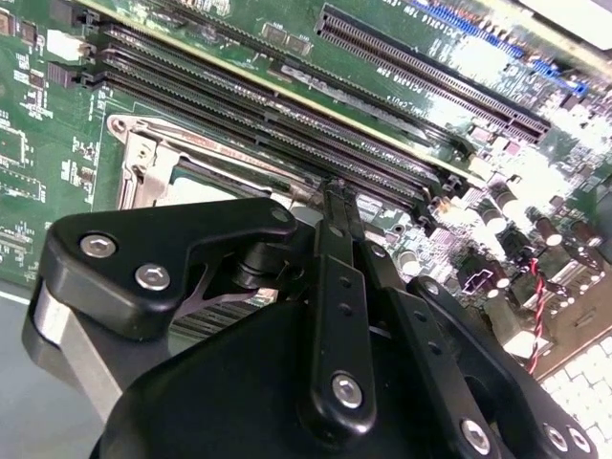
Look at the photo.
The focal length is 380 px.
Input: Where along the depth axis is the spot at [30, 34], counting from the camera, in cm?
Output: Around 13.3 cm.
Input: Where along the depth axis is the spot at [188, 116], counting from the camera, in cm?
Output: Around 14.4 cm.
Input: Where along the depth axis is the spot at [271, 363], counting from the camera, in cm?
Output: Around 7.1 cm.
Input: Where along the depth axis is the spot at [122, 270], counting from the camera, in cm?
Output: Around 7.0 cm.
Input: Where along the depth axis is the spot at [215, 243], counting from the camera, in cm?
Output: Around 9.2 cm.
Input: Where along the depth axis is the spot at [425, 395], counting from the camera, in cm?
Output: Around 7.1 cm.
